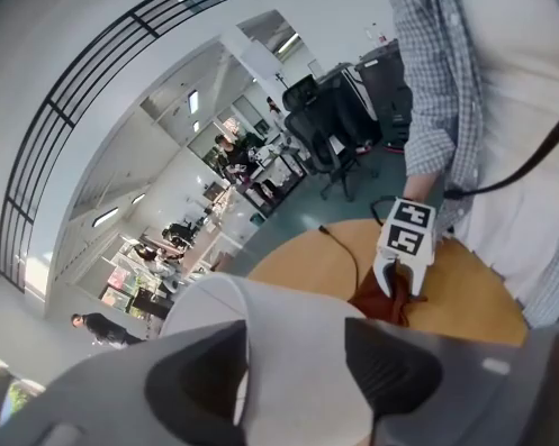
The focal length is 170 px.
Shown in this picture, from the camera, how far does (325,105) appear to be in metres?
1.262

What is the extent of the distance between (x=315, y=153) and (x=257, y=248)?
143.6 cm

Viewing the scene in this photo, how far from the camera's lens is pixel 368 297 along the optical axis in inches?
13.30

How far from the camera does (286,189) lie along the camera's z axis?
264.4 centimetres

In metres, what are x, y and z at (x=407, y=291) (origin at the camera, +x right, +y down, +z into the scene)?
(0.279, 0.146, 0.292)

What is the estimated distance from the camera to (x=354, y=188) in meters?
1.721

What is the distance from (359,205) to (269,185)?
1.685 m

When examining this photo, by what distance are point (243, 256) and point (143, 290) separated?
128.02 inches

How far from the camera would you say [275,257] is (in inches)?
27.24

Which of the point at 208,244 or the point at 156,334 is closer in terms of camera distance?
the point at 208,244

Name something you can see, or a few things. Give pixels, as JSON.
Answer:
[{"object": "shade", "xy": [296, 370]}]

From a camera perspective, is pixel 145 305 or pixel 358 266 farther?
pixel 145 305

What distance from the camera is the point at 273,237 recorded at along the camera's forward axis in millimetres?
2172

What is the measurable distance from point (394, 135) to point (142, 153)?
14.493 feet

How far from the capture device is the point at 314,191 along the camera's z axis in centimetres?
220.2

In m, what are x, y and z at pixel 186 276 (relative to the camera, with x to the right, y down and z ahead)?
(-1.409, 0.784, 2.293)

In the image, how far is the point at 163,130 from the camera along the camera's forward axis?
9.340ft

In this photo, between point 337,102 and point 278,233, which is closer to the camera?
point 337,102
